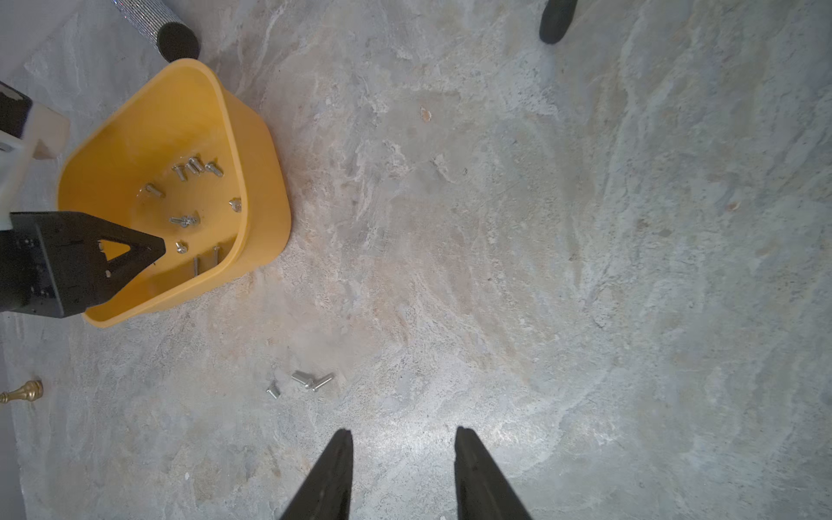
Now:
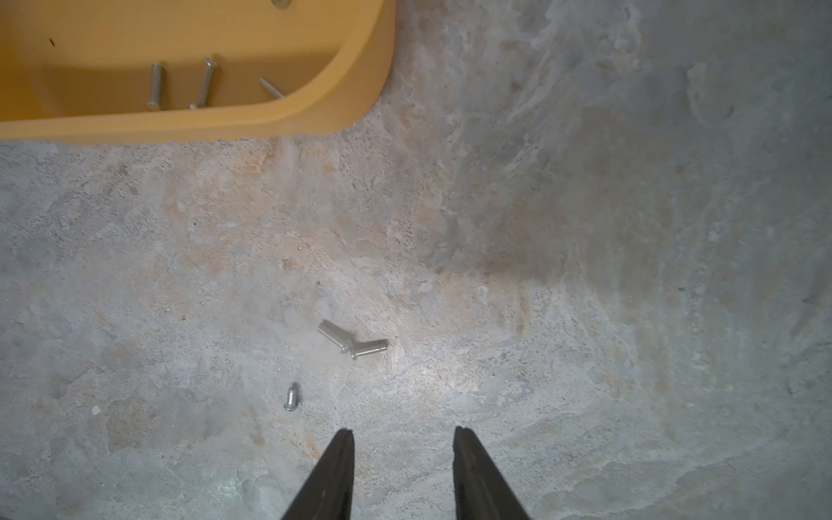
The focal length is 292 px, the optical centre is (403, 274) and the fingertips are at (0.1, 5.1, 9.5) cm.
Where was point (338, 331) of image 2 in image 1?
[304, 375]
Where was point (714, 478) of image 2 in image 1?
[585, 415]
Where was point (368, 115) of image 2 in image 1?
[290, 244]
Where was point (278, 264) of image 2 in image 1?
[266, 343]
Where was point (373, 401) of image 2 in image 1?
[336, 420]
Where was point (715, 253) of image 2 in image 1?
[498, 249]
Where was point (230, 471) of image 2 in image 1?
[265, 504]
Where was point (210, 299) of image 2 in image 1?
[236, 377]
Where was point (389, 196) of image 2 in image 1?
[311, 283]
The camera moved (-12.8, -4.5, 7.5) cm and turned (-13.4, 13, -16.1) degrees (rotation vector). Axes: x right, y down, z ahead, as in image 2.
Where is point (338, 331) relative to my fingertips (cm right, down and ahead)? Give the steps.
In image 1: (304, 375)
Lens distortion: small
Corrected for the turn = (304, 375) rotated by (13.4, -13, 16.1) degrees = (212, 268)
Disparity in x = 212 - 338 = -126 px
Pixels from centre = 212 - 403 = -191 px
Depth = (focal length · move right - pixels from centre · move ahead) / disparity = (292 · (-12.8) - (-191) · 7.5) / (-126) = (-3737.6 - (-1432.5)) / (-126) = -2305.1 / (-126) = 18.3 cm
Right of the camera ≈ -4.1 cm
Down from the camera ≈ 3.3 cm
Offset = (right, down, depth) - fingertips = (-4.1, 3.3, 18.3) - (0.1, 5.1, 9.5) = (-4.2, -1.8, 8.8) cm
Between the fingers? no
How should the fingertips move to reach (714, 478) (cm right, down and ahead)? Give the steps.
In image 1: (585, 415)
Lens distortion: small
Corrected for the turn = (585, 415) rotated by (13.4, -13, 16.1) degrees = (464, 358)
Disparity in x = 464 - 714 = -250 px
Pixels from centre = 464 - 403 = 61 px
Depth = (focal length · move right - pixels from centre · move ahead) / disparity = (292 · (-12.8) - 61 · 7.5) / (-250) = (-3737.6 - 457.5) / (-250) = -4195.1 / (-250) = 16.8 cm
Right of the camera ≈ 18.0 cm
Down from the camera ≈ 10.9 cm
Offset = (right, down, depth) - fingertips = (18.0, 10.9, 16.8) - (0.1, 5.1, 9.5) = (17.9, 5.8, 7.3) cm
Between the fingers? no
